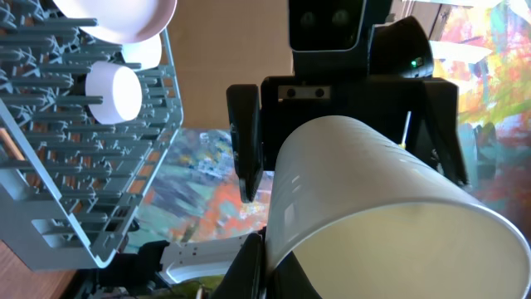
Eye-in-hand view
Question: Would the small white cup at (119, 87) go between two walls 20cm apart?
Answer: yes

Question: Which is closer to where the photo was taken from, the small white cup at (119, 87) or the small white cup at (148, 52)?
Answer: Looks like the small white cup at (119, 87).

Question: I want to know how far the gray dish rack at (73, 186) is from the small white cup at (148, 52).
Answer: 30.0cm

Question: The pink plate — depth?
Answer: The camera is 44.8cm from the pink plate.

